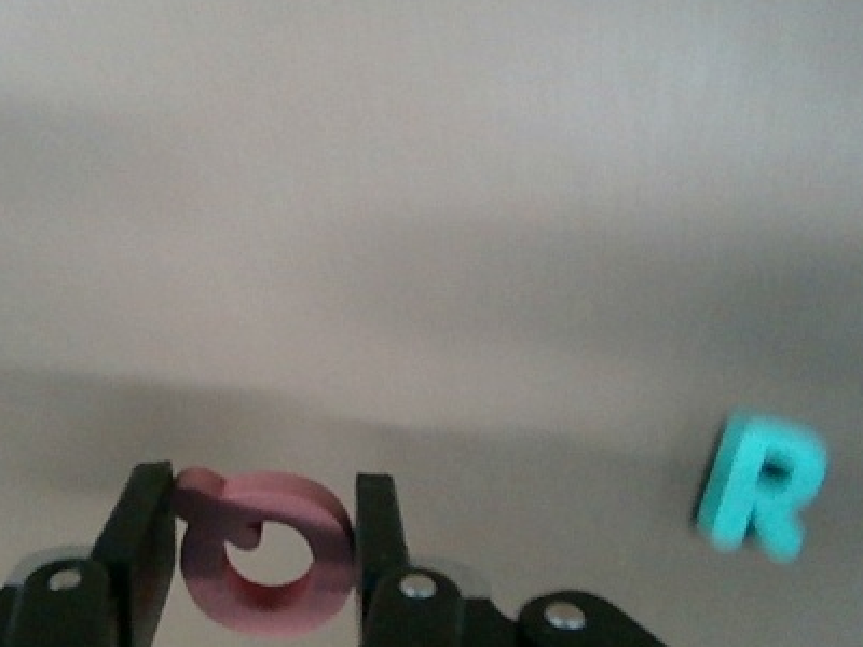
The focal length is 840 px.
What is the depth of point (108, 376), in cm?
21.9
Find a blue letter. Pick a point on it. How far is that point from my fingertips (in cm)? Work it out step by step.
Where the fingertips would meet: pixel (262, 543), depth ≈ 16.4 cm
Blue letter: pixel (771, 460), depth ≈ 22.4 cm
Forward = object depth - fingertip depth = 22.4 - 16.4 = 6.0 cm
Right of the fingertips ≈ 13.3 cm
Down from the fingertips ≈ 0.1 cm
Total distance = √(forward² + right² + down²) = √(6.0² + 13.3² + 0.1²) = 14.6 cm
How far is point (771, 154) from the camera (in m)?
0.21
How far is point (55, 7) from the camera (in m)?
0.20
